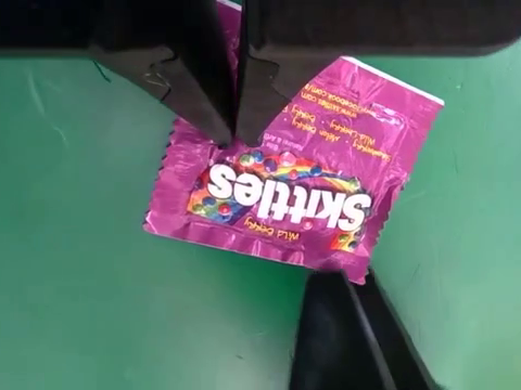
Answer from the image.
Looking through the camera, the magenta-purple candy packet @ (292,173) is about 0.108m away.
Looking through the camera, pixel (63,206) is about 0.100m away.
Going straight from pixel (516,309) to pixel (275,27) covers 0.211m.
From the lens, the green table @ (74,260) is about 0.108m away.
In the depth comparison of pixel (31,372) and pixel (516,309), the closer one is pixel (31,372).
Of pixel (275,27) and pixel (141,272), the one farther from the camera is pixel (141,272).
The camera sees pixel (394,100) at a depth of 0.106m.
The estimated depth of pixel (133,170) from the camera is 0.101m.
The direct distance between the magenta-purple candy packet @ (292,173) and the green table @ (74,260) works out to 0.072m.
